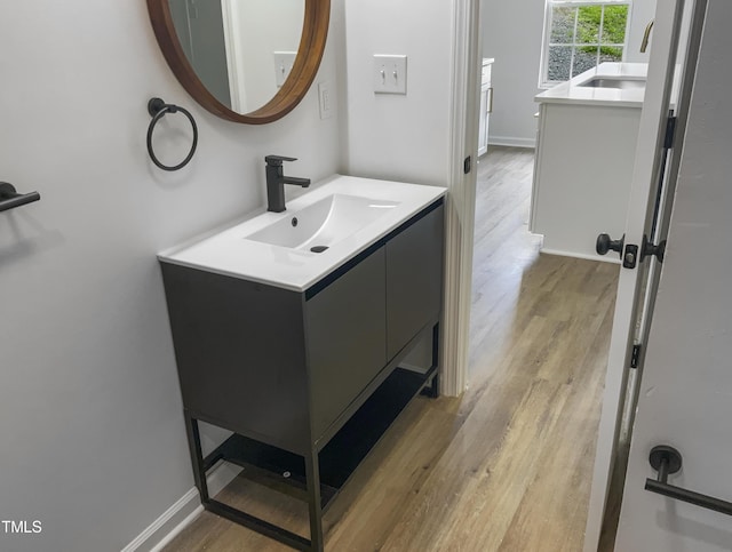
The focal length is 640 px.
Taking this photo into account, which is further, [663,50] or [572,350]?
[572,350]

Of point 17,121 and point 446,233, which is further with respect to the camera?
point 446,233

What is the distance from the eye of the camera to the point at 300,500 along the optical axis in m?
2.03

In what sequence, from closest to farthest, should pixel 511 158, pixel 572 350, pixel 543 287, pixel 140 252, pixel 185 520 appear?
1. pixel 140 252
2. pixel 185 520
3. pixel 572 350
4. pixel 543 287
5. pixel 511 158

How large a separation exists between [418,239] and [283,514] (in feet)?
3.11

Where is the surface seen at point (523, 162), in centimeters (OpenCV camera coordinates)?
(147, -106, 603)

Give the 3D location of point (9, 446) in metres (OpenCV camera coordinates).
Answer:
(-0.76, 0.36, 1.37)

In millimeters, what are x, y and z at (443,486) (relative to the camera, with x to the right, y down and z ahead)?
(248, 675, 2062)

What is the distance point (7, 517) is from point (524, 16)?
6.14 metres

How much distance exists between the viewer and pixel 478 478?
209 centimetres

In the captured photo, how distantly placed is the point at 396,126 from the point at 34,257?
1274mm

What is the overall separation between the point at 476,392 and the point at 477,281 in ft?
3.63

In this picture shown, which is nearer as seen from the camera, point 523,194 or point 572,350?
point 572,350

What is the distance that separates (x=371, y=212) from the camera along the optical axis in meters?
2.07

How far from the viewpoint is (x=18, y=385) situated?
53.7 inches

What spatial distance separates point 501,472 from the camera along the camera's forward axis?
83.3 inches

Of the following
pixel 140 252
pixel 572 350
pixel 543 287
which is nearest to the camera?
pixel 140 252

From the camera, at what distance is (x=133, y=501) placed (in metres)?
1.73

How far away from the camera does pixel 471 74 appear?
207 centimetres

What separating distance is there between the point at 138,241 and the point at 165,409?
0.49 m

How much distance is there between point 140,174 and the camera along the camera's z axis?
1.55 m

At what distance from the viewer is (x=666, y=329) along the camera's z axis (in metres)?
1.05

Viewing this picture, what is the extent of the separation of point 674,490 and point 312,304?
825mm
